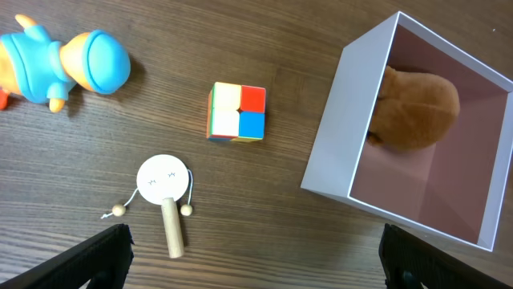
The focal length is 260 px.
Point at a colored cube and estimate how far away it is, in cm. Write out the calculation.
Position in the image: (236, 121)
Edge pixels: (208, 110), (263, 113)
Size in pixels = √((263 - 208)² + (113 - 110)²) = 55 px
Actual size ≈ 5.2 cm
Distance from the camera = focal length · actual size / size in pixels = 260 · 5.2 / 55 = 24.6 cm
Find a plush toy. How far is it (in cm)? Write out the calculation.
Position in the image: (415, 112)
Edge pixels: (407, 149), (423, 73)
Size in pixels = √((423 - 407)² + (149 - 73)²) = 78 px
Actual size ≈ 8.5 cm
Distance from the camera = focal length · actual size / size in pixels = 260 · 8.5 / 78 = 28.3 cm
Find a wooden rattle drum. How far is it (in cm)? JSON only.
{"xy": [163, 175], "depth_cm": 26.1}
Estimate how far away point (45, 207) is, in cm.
24.0
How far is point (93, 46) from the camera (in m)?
0.21
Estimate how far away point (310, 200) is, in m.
0.32
